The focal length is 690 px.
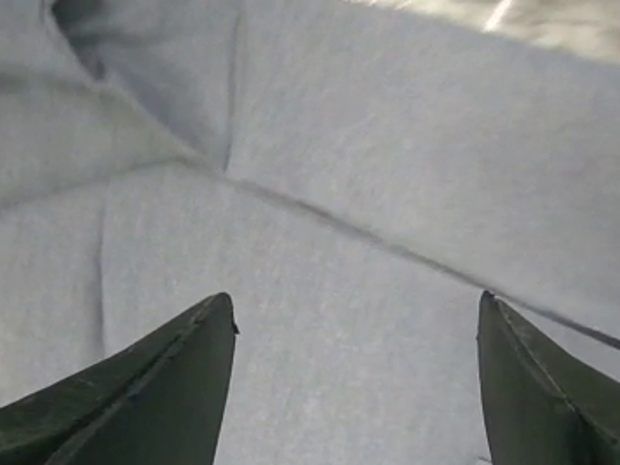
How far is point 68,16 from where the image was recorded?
0.914 ft

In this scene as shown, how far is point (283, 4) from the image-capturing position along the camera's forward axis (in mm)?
259

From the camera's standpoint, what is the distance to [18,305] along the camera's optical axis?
1.030 ft

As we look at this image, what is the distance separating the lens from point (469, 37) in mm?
243

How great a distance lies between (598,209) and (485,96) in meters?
0.058

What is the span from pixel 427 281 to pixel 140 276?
0.120 meters

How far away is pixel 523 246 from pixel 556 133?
4.3 centimetres

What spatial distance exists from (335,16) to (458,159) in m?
0.070

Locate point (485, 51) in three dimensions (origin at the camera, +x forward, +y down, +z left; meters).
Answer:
(0.243, -0.066, -0.064)

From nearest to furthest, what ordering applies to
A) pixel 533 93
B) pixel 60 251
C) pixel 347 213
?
1. pixel 533 93
2. pixel 347 213
3. pixel 60 251

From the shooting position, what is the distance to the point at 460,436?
0.268 meters

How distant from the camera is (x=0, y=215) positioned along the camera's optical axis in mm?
307

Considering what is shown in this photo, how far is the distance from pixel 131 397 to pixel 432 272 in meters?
0.182

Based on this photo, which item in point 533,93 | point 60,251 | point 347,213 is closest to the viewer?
point 533,93

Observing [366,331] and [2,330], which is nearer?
[366,331]

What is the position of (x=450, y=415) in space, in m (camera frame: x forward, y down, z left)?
(0.268, 0.073, -0.056)

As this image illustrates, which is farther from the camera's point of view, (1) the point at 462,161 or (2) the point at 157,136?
(2) the point at 157,136

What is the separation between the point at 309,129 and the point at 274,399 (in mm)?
112

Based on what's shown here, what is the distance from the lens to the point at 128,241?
0.959 ft

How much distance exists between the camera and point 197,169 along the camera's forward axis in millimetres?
278

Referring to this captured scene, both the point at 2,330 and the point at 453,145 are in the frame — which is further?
the point at 2,330

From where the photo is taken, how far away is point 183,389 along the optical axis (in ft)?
0.376

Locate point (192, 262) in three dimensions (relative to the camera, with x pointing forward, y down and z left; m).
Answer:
(0.286, 0.012, 0.047)
